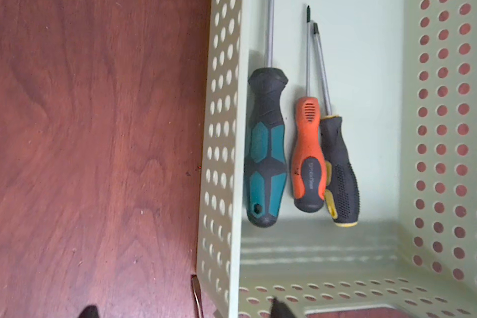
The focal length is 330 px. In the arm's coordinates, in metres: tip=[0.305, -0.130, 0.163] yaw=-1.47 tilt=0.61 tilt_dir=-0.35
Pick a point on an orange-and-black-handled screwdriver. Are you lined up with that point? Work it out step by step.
Orange-and-black-handled screwdriver: pixel (309, 180)
Going straight down, the gripper lands at: (129, 211)
Error right in the image: about 0.134 m
Error up in the image: about 0.019 m
Image right, in the arm's axes = (cos(yaw), sin(yaw)) = (cos(-1.47), sin(-1.47)) = (0.101, -0.995)
Image up, in the arm's axes = (-sin(yaw), cos(yaw)) = (0.995, 0.101)
Move = error right * image right + error up * image up = 0.134 * (0.101, -0.995) + 0.019 * (0.995, 0.101) = (0.032, -0.131) m
Goal = tip + move = (0.305, -0.130) + (0.032, -0.131) = (0.337, -0.261) m
Distance to move = sqrt(0.032^2 + (-0.131)^2) = 0.135 m
Lined up (within 0.02 m)? 0.135 >= 0.02, so no
